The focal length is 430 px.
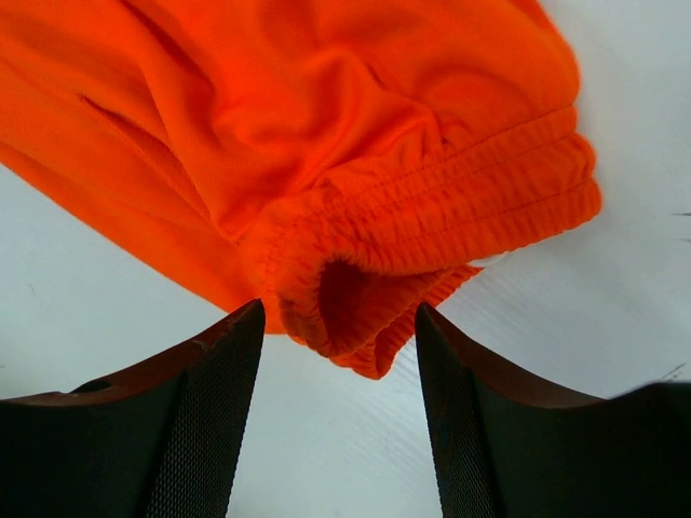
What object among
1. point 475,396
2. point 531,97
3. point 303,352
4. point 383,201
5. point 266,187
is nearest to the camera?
point 475,396

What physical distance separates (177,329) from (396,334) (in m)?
0.140

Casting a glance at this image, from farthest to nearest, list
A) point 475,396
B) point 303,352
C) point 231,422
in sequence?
1. point 303,352
2. point 231,422
3. point 475,396

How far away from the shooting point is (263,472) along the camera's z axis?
0.951 feet

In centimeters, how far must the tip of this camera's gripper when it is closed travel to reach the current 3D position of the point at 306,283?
1.7

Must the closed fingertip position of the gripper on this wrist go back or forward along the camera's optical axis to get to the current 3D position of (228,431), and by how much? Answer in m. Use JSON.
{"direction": "back", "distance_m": 0.041}

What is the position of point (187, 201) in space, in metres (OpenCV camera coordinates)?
(-0.083, -0.027, 0.210)

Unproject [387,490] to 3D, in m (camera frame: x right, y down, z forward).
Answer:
(0.021, 0.155, 0.278)

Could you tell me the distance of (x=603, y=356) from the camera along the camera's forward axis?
8.84 inches

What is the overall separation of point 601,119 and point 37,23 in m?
0.257

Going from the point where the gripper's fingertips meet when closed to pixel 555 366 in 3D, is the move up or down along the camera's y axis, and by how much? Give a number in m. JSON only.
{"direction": "down", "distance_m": 0.041}

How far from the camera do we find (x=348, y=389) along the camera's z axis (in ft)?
0.840

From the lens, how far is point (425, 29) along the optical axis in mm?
149

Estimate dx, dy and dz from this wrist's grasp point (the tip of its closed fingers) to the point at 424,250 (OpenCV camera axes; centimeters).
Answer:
(3.2, -2.1, 0.9)

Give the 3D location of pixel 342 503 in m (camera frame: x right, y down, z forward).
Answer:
(-0.009, 0.170, 0.288)

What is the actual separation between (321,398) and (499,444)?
21.4cm

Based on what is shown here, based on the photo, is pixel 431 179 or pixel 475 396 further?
pixel 431 179

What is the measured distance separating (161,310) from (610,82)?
0.265 m

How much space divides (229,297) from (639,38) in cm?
22.4

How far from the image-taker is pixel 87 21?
186 millimetres

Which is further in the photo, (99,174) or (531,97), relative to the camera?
(99,174)

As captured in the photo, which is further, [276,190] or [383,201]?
[276,190]

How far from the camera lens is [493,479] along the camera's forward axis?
0.210ft

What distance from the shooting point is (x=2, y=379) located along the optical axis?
0.298 m

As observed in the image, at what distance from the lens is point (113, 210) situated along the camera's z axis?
0.732ft

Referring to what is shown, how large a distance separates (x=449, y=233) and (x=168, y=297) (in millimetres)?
180

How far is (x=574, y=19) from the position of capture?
0.177 metres
